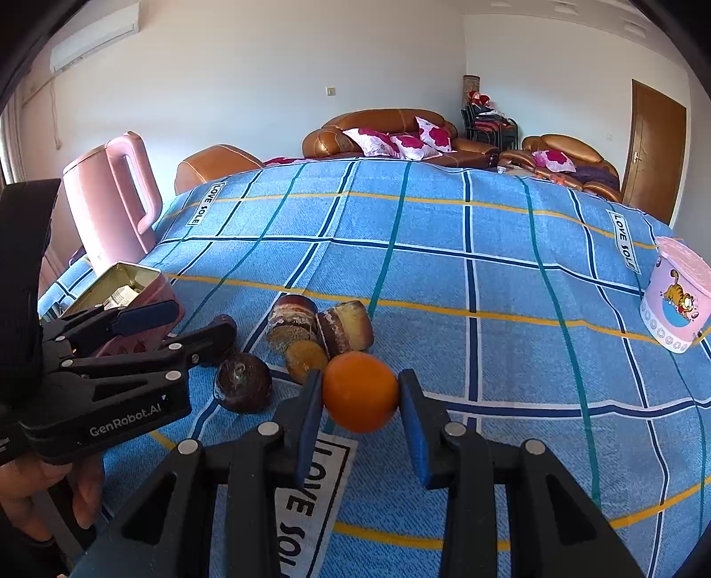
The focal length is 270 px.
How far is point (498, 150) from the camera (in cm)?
264.1
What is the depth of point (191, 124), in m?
1.516
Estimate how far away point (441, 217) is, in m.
0.284
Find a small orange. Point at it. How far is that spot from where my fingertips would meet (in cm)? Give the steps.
Where the fingertips would meet: at (360, 381), depth ≈ 12.9 cm
Small orange: at (361, 394), depth ≈ 10.6 cm
Ahead = object depth − fingertip depth = 10.6 − 12.9 = -2.3 cm
Right of the fingertips ≈ 0.0 cm
Down from the fingertips ≈ -0.1 cm
Total distance = √(ahead² + right² + down²) = √((-2.3)² + 0.0² + (-0.1)²) = 2.3 cm
